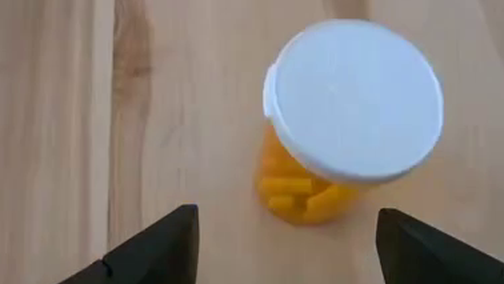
(1) the white cap near (355, 99) how wide
1: 1.9 in
2: 1.2 in
Solution: 1
(2) Compute the depth of the white cap near (355, 99) in camera coordinates.
1: 4.6 in
2: 8.5 in
Solution: 1
